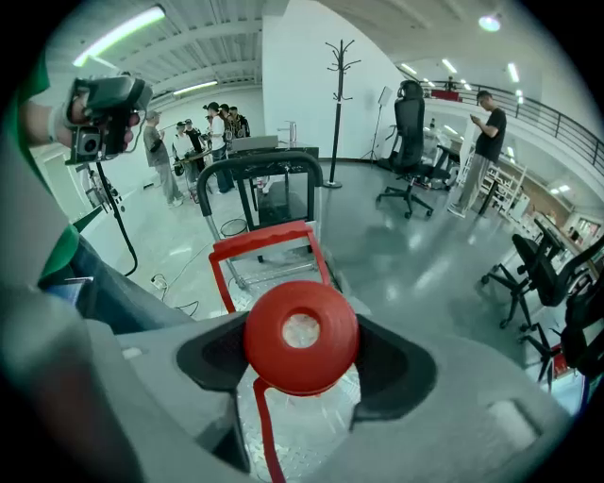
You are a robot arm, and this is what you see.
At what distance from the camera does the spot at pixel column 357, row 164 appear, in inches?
115.1in
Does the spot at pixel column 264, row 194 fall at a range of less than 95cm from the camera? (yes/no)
no
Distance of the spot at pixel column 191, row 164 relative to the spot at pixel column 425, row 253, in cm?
407.2cm
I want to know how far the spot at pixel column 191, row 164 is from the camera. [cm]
236.6cm
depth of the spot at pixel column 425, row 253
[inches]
34.2in
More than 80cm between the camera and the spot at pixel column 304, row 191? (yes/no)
yes
